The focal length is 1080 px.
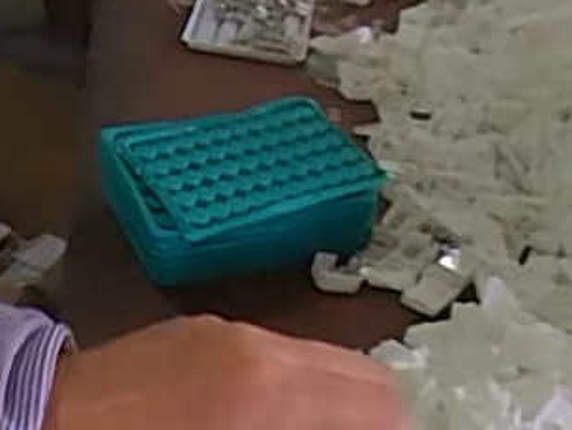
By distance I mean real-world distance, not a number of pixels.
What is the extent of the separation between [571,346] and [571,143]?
261mm

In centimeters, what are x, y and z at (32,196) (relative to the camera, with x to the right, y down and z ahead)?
(-40.1, -2.9, 168.8)

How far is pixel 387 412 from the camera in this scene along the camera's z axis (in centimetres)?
34.3

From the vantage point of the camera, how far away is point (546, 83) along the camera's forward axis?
0.74 meters

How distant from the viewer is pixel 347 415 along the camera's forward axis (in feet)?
1.12

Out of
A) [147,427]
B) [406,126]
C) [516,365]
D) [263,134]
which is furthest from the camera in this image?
[406,126]

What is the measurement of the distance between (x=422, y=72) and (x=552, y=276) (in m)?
0.24

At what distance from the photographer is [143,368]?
343 millimetres

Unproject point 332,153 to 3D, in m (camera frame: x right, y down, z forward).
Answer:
(0.027, -0.035, 0.616)

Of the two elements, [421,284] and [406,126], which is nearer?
[421,284]

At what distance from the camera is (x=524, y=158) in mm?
714

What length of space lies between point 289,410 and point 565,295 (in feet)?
0.99

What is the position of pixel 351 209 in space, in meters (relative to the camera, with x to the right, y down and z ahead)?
(0.037, -0.003, 0.606)

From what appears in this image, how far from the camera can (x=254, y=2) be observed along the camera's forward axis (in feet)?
3.00

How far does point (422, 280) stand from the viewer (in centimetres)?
60.3

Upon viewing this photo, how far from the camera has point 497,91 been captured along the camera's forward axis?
30.78 inches

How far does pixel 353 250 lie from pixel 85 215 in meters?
1.06

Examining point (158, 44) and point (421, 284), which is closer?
point (421, 284)

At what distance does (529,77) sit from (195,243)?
317 millimetres

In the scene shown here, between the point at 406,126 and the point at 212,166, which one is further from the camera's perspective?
the point at 406,126

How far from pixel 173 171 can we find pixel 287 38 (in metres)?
0.30

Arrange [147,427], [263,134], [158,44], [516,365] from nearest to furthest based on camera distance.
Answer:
1. [147,427]
2. [516,365]
3. [263,134]
4. [158,44]

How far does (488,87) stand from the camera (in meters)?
0.79
